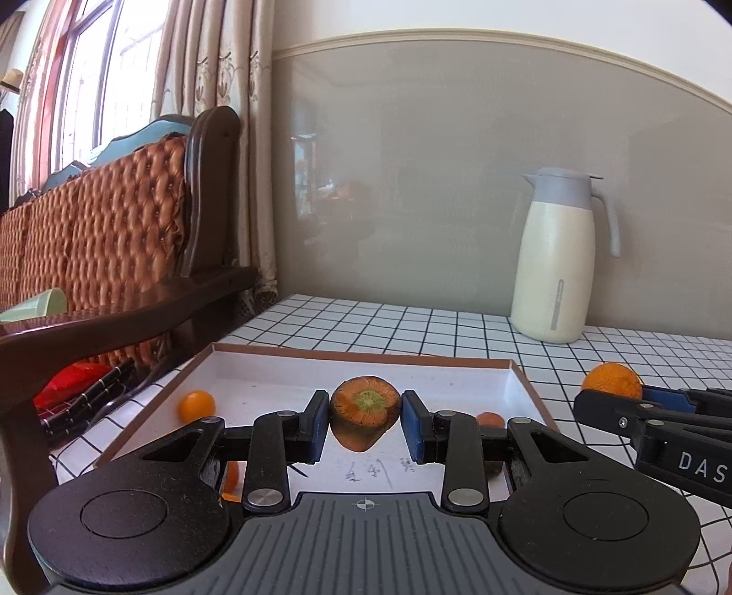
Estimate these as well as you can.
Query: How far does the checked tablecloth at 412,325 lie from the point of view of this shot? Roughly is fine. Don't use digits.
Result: Five hundred fifty-five millimetres
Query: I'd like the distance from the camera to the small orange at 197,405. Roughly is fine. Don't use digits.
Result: Two hundred seventy-seven millimetres
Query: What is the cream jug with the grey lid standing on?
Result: It is standing on the table with the white, dark-lined grid surface.
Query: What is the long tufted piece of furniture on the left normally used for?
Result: It is normally used for sitting on.
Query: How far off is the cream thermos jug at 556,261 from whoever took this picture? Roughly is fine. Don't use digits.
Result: Four hundred fifty millimetres
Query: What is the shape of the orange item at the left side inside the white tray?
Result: Round, like a ball
